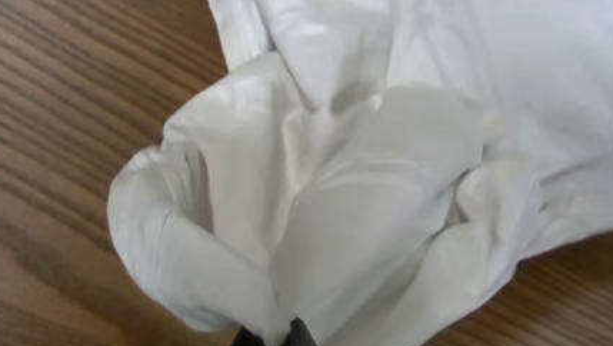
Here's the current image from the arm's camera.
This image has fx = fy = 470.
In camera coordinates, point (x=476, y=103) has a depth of 274 millimeters.
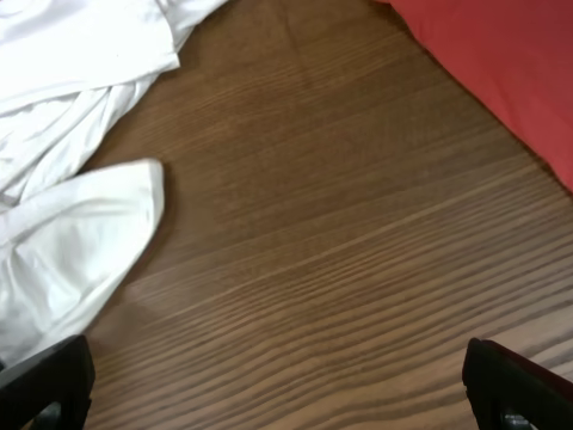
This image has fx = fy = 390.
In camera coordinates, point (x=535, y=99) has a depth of 302 millimeters.
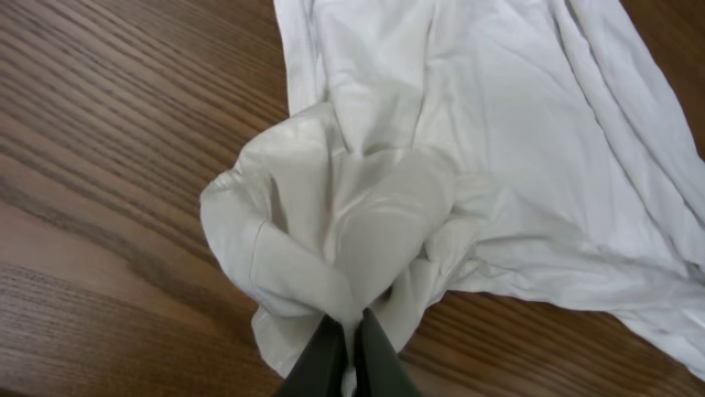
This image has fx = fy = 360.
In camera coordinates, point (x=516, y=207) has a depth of 268 millimeters.
